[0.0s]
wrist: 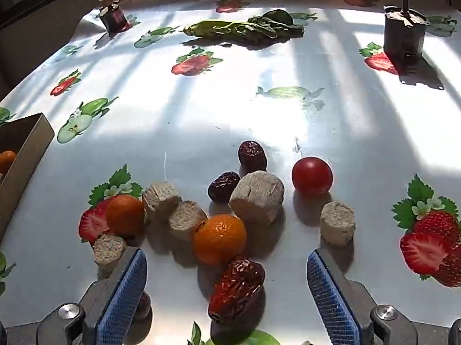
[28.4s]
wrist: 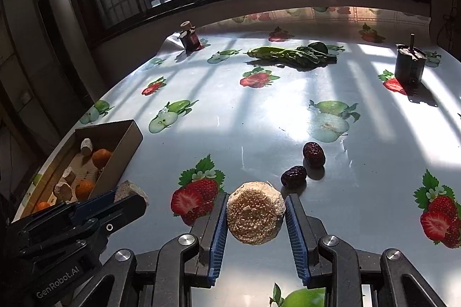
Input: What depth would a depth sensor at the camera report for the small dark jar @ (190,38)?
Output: Roughly 24.3 inches.
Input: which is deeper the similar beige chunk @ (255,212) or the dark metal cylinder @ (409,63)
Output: The dark metal cylinder.
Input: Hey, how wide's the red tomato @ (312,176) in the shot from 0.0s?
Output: Roughly 1.2 inches.
